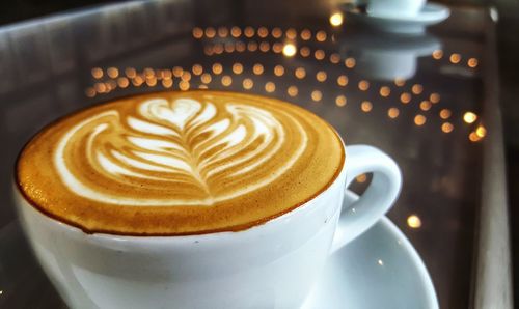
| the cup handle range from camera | 22 cm |
